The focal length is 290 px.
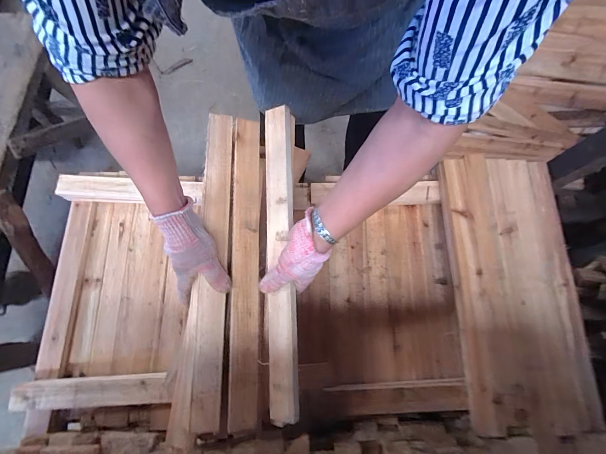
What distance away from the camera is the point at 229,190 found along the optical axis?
50.7cm

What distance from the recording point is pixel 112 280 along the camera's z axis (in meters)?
0.599

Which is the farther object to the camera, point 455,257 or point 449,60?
point 455,257

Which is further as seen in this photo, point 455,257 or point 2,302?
point 2,302

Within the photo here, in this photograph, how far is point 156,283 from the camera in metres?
0.604

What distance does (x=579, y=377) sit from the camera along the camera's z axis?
1.704 ft

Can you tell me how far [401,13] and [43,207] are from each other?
4.178ft

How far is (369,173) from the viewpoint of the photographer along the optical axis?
1.161ft

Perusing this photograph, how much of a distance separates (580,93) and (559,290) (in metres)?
0.760

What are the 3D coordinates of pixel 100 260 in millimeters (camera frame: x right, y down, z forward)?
(-418, 70, 608)

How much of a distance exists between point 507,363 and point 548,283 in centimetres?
17.4

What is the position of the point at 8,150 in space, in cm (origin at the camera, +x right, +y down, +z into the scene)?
(-66.9, -17.5, 66.8)

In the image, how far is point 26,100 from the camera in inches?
28.39

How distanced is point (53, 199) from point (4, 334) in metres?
0.483

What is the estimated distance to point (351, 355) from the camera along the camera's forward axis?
592 mm

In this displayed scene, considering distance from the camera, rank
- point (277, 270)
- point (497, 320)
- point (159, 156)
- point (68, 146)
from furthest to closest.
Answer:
point (68, 146) > point (497, 320) > point (277, 270) > point (159, 156)

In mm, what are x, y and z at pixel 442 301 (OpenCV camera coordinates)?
(298, 160, 626)

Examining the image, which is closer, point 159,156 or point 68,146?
point 159,156

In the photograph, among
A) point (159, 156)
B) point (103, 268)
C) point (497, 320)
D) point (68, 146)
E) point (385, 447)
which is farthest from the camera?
point (68, 146)

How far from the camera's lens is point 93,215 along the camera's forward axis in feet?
2.043

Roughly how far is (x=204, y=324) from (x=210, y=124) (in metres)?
0.341

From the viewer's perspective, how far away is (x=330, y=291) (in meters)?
0.618

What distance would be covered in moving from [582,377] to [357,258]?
1.444 feet
